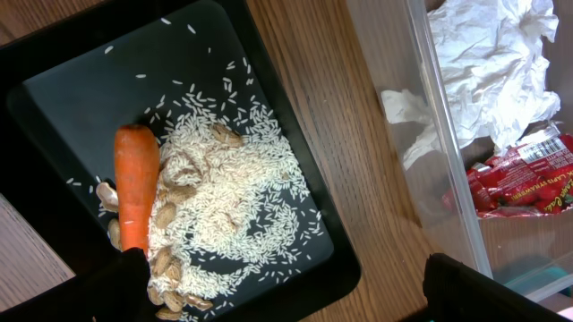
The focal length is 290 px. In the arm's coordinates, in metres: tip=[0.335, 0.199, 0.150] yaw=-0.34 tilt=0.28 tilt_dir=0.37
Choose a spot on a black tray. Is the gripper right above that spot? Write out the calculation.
Black tray: pixel (63, 81)
Spot straight below the gripper: (247, 153)
Gap right in the picture: about -0.126 m
Gap up in the picture: about 0.057 m
Picture right, in the arm's axes = (cos(yaw), sin(yaw)) = (cos(-0.34), sin(-0.34)) = (0.943, -0.333)
Picture up, in the arm's axes = (-sin(yaw), cos(yaw)) = (0.333, 0.943)
Move = gap right * picture right + gap up * picture up = -0.126 * (0.943, -0.333) + 0.057 * (0.333, 0.943) = (-0.100, 0.096) m
Target = tip + move = (0.335, 0.199) + (-0.100, 0.096) = (0.235, 0.295) m
Length of the move = sqrt((-0.100)^2 + 0.096^2) = 0.139 m
Lined up (within 0.02 m)? 0.139 >= 0.02, so no
